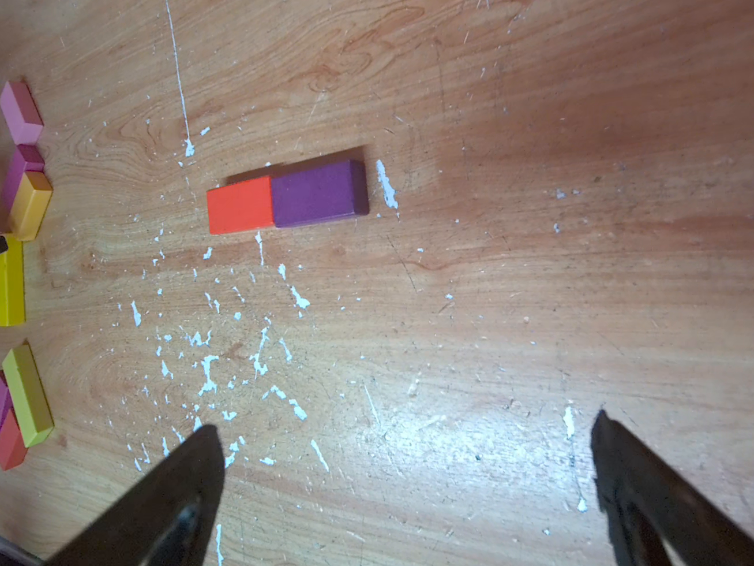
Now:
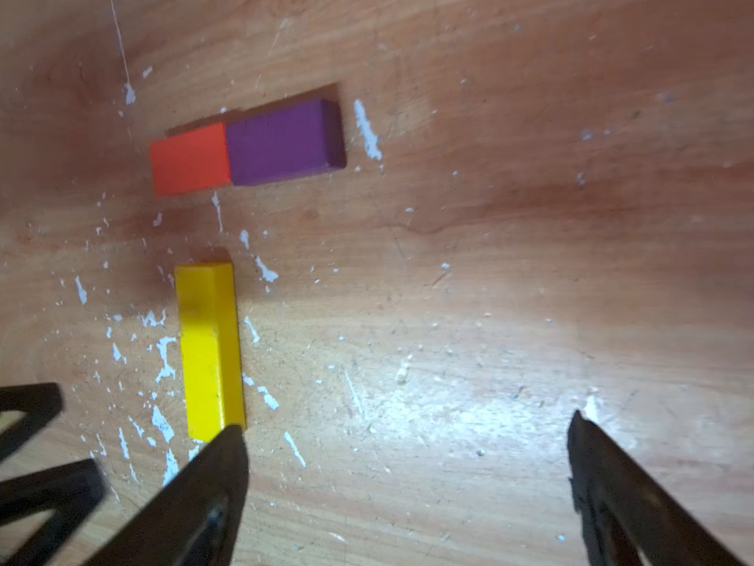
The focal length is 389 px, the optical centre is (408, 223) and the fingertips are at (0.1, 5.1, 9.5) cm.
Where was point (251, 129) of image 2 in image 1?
[292, 180]
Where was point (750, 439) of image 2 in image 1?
[695, 443]
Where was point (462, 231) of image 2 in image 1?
[463, 268]
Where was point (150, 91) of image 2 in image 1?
[207, 146]
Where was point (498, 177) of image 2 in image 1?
[491, 225]
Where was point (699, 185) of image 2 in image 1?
[647, 236]
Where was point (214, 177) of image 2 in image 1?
[259, 219]
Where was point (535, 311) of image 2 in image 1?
[522, 335]
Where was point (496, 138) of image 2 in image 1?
[489, 194]
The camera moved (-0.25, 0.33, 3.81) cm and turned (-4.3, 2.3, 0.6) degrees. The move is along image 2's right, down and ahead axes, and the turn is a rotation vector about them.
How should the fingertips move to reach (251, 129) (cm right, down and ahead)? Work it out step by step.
In image 1: (292, 180)
Lens distortion: small, but non-square pixels can throw off triangulation
Depth ≈ 18.6 cm
Right of the camera ≈ -7.5 cm
Down from the camera ≈ -4.2 cm
Offset = (right, down, depth) − fingertips = (-7.5, -4.2, 18.6) − (0.1, 5.1, 9.5) = (-7.6, -9.3, 9.1) cm
Between the fingers? no
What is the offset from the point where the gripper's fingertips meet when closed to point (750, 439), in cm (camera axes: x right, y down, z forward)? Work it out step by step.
In image 1: (695, 443)
Lens distortion: small
Without the rotation = (695, 443) rotated by (4.3, -2.3, -0.6) degrees = (664, 398)
Disparity in x = 664 − 750 = -86 px
Pixels from centre = 664 − 408 = 256 px
Depth = (focal length × move right − pixels from centre × move ahead) ÷ disparity = (389 × (-0.25) − 256 × 3.81) ÷ (-86) = (-97.25 − 975.36) ÷ (-86) = -1072.61 ÷ (-86) = 12.5 cm
Right of the camera ≈ 11.1 cm
Down from the camera ≈ 6.6 cm
Offset = (right, down, depth) − fingertips = (11.1, 6.6, 12.5) − (0.1, 5.1, 9.5) = (11.0, 1.5, 3.0) cm
Between the fingers? no
